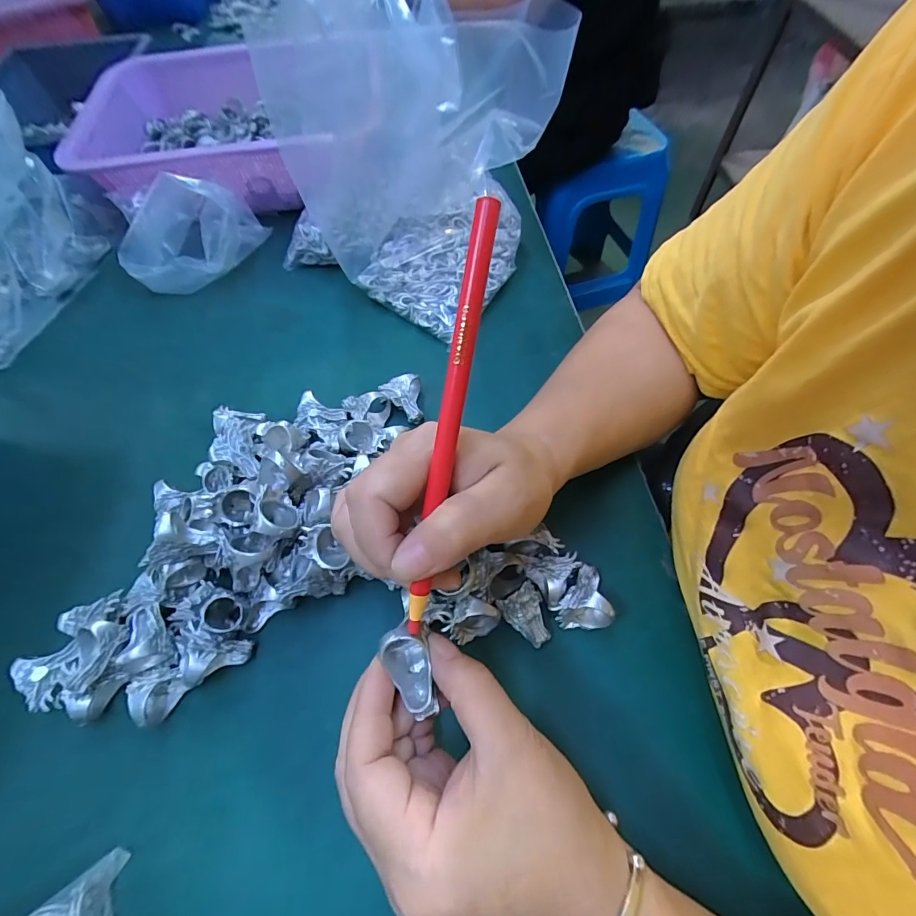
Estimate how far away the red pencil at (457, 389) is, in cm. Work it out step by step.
Opposite edges: (490, 195), (413, 635)
True size across the line of sight ≈ 17.3 cm
Apparent size = √((490 - 413)² + (635 - 195)²) = 447 px
Focal length ≈ 430 px
Distance from the camera = focal length · true size / apparent size = 430 · 17.3 / 447 = 16.6 cm
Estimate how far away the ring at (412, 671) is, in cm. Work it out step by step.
Opposite edges: (392, 630), (437, 714)
True size across the line of sight ≈ 4.2 cm
Apparent size = √((437 - 392)² + (714 - 630)²) = 95 px
Distance from the camera = focal length · true size / apparent size = 430 · 4.2 / 95 = 19.0 cm
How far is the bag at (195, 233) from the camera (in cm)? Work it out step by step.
Opposite edges: (136, 281), (228, 189)
True size across the line of sight ≈ 12.3 cm
Apparent size = √((228 - 136)² + (281 - 189)²) = 130 px
Distance from the camera = focal length · true size / apparent size = 430 · 12.3 / 130 = 40.7 cm
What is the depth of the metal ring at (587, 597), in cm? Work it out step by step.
Opposite edges: (585, 563), (585, 629)
True size across the line of sight ≈ 4.0 cm
Apparent size = 629 - 563 = 66 px
Distance from the camera = focal length · true size / apparent size = 430 · 4.0 / 66 = 26.1 cm
